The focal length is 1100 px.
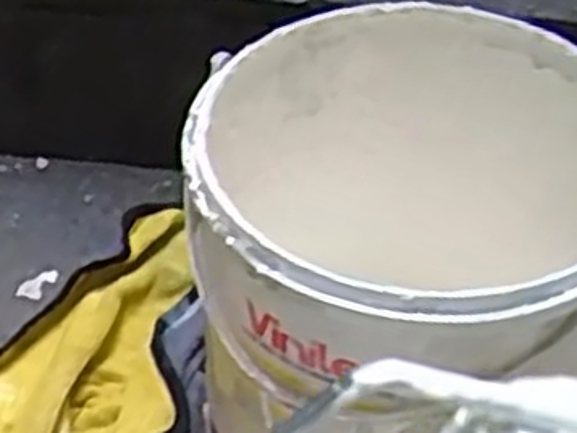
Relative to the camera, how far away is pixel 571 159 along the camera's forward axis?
0.48 meters

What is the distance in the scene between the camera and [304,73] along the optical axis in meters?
0.51

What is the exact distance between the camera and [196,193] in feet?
1.35

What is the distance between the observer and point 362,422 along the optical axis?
0.42m

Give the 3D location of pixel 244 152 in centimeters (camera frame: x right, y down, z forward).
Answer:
(-2.0, -2.9, 50.7)

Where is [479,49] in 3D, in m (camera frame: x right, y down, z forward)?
(0.085, -0.074, 0.504)

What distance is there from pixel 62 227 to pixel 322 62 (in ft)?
0.75

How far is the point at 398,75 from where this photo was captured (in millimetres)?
517

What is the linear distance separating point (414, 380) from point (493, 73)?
31.8 cm

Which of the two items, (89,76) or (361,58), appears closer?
(361,58)

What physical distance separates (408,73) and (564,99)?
0.240 feet

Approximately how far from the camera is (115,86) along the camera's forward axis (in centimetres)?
65.7

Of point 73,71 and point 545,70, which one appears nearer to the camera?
point 545,70

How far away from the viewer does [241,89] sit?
1.585ft

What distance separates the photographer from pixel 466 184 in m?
0.51

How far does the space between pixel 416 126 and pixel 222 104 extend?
0.324ft

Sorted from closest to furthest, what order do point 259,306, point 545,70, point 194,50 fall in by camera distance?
point 259,306
point 545,70
point 194,50

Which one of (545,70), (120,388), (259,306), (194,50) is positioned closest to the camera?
(259,306)

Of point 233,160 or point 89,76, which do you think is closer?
point 233,160

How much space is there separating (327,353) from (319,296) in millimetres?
34

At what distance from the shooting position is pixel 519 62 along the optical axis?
0.50 m

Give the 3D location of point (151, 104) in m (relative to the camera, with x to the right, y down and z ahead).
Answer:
(-0.082, -0.067, 0.661)

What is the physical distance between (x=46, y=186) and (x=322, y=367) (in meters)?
0.33
